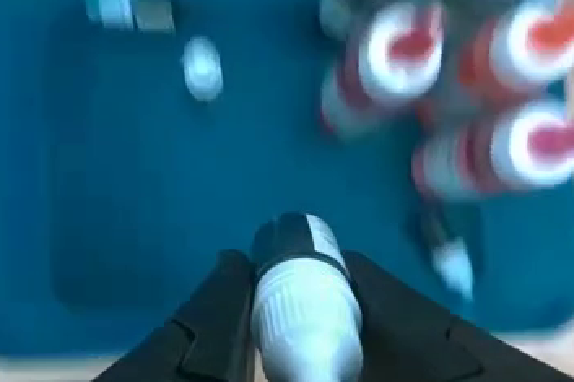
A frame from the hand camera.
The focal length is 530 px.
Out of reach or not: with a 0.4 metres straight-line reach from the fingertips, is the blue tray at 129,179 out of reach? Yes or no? No
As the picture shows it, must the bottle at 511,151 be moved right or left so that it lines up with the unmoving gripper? Left
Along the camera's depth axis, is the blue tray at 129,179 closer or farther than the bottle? Farther
